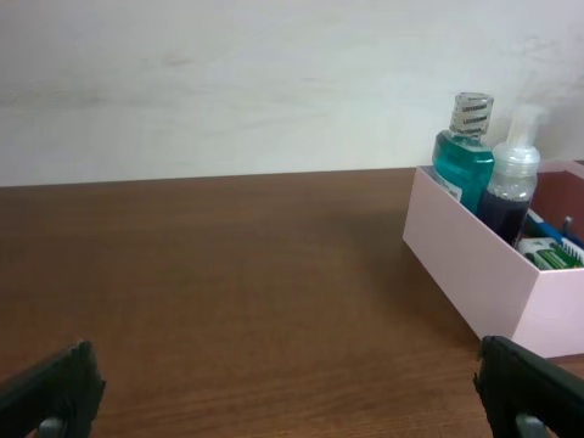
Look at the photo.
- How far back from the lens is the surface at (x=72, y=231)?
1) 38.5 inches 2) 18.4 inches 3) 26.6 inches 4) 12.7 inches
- 2) 18.4 inches
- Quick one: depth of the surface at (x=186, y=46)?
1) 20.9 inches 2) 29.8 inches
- 1) 20.9 inches
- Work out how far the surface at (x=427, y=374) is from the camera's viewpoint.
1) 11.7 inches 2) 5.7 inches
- 1) 11.7 inches
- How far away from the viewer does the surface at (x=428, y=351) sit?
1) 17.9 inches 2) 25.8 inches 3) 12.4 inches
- 3) 12.4 inches
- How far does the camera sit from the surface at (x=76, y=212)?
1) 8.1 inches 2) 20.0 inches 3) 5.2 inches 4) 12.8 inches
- 2) 20.0 inches
